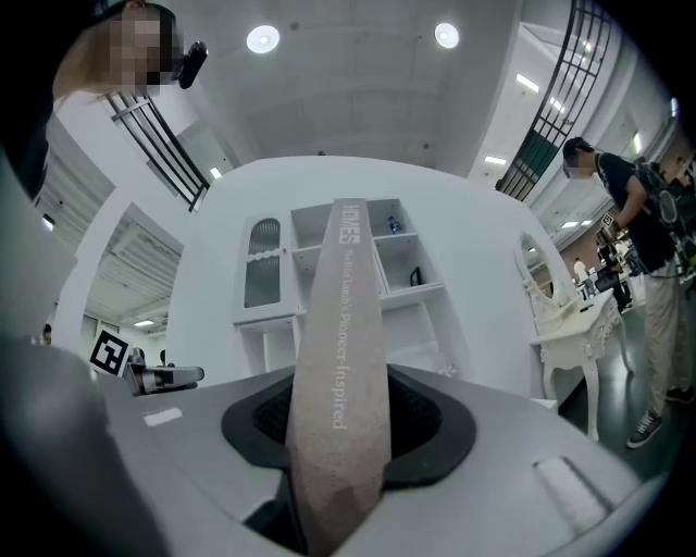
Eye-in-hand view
nearer the camera, the point at x=296, y=164 or the point at x=207, y=276: the point at x=207, y=276
true distance the point at x=474, y=256 to the point at x=296, y=164: 2.129 meters
the point at x=474, y=256 depth from viewpoint: 1.039 meters
measured depth of the point at x=270, y=364: 0.806 meters
